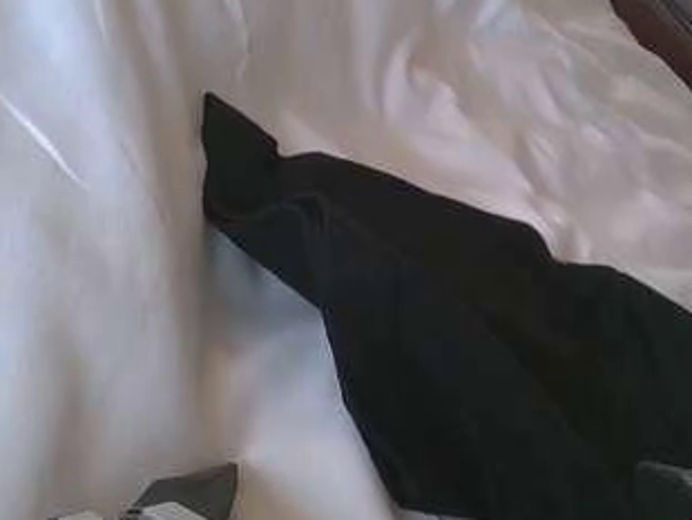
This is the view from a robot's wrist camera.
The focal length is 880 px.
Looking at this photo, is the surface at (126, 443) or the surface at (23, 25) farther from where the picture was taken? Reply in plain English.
Measured from the camera, the farther of the surface at (126, 443) and the surface at (23, 25) is the surface at (23, 25).
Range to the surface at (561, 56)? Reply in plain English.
The range from the camera to the surface at (561, 56) is 0.72 m.
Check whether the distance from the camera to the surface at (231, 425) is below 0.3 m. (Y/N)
Y
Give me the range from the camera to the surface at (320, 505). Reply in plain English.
The camera is separated from the surface at (320, 505) by 0.21 m.
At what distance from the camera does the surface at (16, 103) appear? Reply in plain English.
The depth at the surface at (16, 103) is 0.20 m.
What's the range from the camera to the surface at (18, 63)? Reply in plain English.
The distance between the lens and the surface at (18, 63) is 0.21 m.
